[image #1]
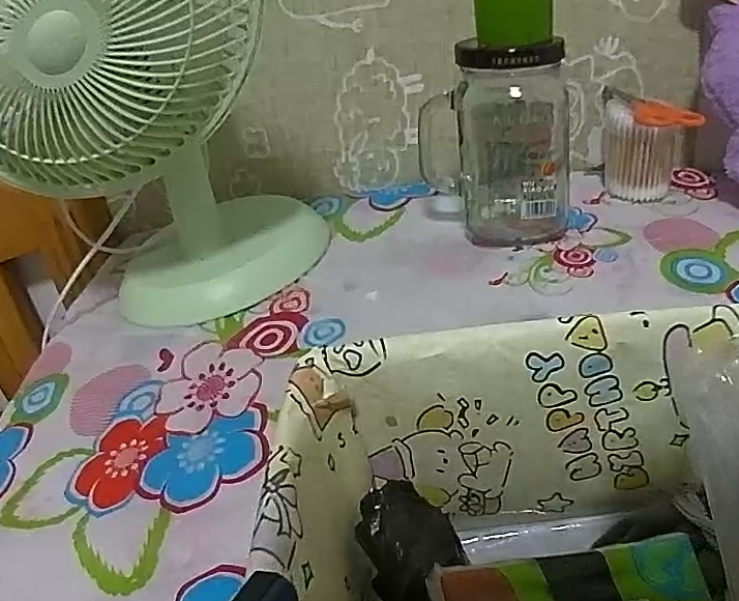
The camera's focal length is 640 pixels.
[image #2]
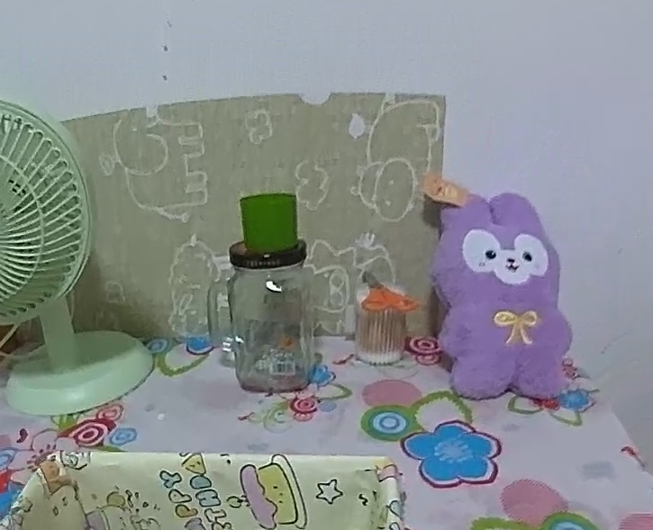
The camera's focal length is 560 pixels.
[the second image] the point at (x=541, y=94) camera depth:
0.579 m.
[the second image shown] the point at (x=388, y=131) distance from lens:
0.600 m.
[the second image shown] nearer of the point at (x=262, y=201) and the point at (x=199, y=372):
The point at (x=262, y=201).
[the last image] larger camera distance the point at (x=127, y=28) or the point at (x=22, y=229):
The point at (x=127, y=28).
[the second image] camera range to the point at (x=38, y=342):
0.677 m.
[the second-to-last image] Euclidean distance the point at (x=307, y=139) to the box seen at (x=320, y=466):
0.428 m.
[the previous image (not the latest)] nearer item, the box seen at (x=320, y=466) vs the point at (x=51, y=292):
The box seen at (x=320, y=466).
